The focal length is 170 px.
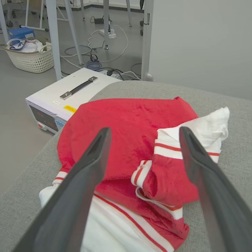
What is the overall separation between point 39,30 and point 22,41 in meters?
0.760

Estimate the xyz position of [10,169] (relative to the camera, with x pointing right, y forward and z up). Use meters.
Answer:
(-0.443, 0.678, -0.167)

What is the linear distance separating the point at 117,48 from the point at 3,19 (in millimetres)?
877

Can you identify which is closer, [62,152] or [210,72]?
[62,152]

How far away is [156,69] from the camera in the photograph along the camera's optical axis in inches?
25.45

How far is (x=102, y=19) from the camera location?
2.097 meters

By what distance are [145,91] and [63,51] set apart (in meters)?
1.312

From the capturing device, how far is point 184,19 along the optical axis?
0.493m

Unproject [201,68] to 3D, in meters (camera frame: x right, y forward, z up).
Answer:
(0.260, 0.569, 0.201)

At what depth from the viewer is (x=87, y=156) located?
8.4 cm

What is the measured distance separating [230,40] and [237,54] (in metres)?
0.051

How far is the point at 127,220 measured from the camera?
175mm

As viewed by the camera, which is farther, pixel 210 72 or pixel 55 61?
pixel 55 61

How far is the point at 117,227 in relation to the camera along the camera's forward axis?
168 millimetres

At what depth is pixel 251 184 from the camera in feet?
0.684

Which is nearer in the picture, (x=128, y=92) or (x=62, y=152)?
(x=62, y=152)

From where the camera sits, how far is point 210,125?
0.619 feet
